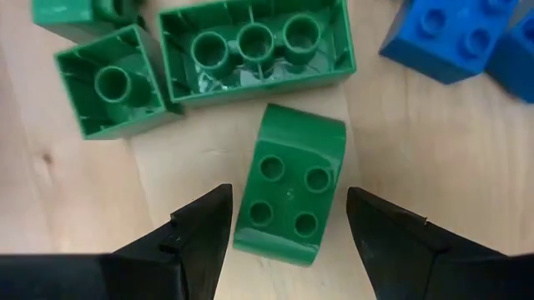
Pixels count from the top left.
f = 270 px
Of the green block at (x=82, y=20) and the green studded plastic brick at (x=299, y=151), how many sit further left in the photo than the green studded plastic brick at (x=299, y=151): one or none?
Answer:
One
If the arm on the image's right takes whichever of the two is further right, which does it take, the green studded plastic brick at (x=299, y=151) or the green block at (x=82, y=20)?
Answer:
The green studded plastic brick
